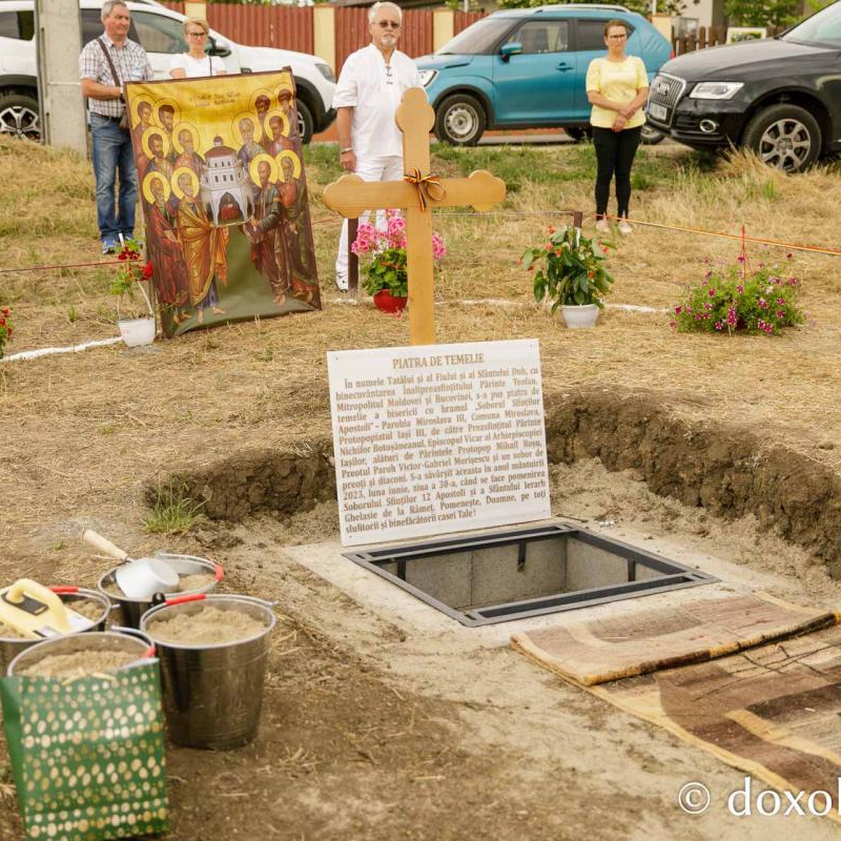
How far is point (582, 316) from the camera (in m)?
8.02
